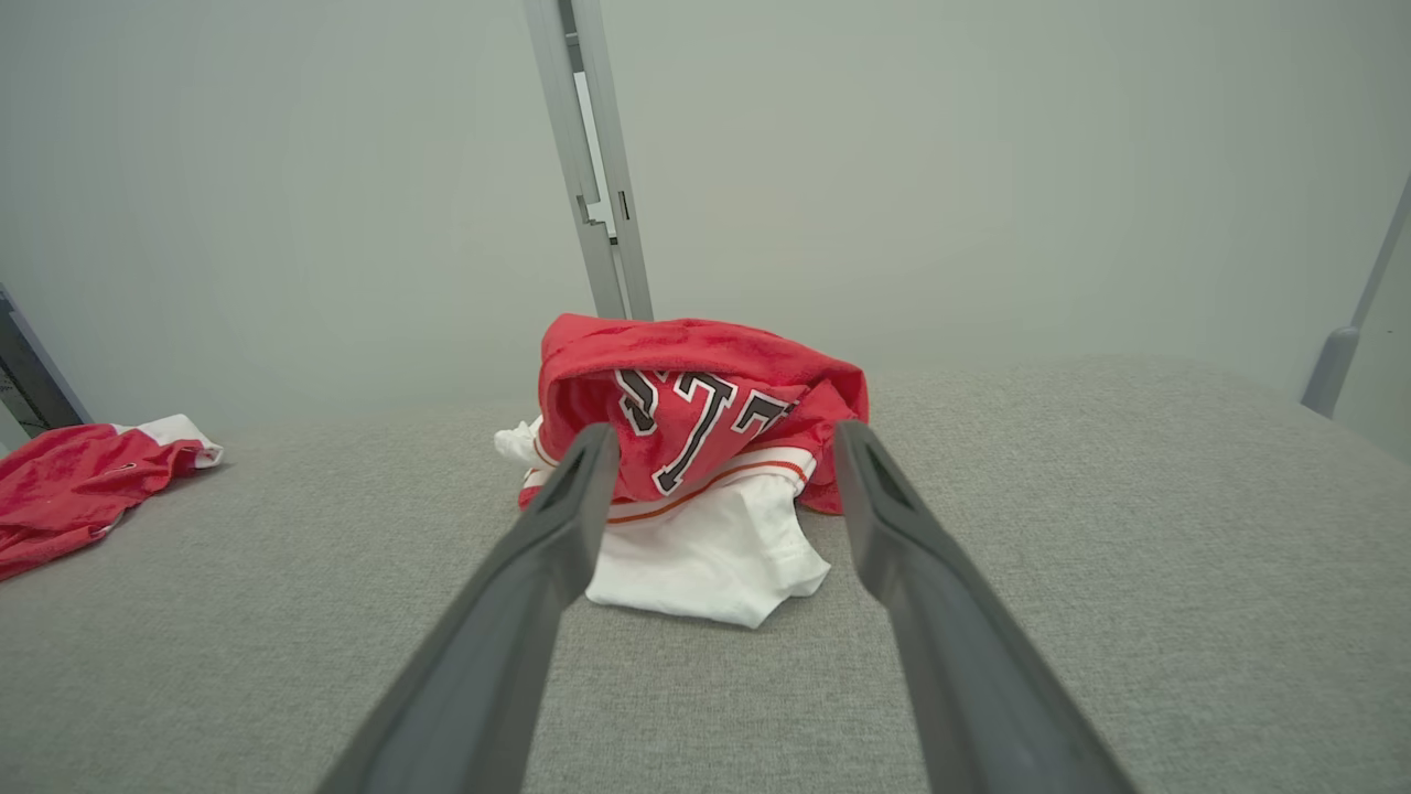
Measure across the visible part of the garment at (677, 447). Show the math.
Real span ~ 13.3 cm
Edge pixels: (652, 608), (698, 320)
Span in pixels = sqrt((698 - 652)**2 + (608 - 320)**2) = 292 px
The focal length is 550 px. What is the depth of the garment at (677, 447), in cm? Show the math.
Depth = focal length * real span / span in pixels = 550 * 13.3 / 292 = 25.1 cm
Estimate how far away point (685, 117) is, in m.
0.63
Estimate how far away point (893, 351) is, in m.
0.74
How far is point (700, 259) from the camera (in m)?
0.71
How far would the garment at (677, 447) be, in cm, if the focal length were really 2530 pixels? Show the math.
Depth = focal length * real span / span in pixels = 2530 * 13.3 / 292 = 115.2 cm
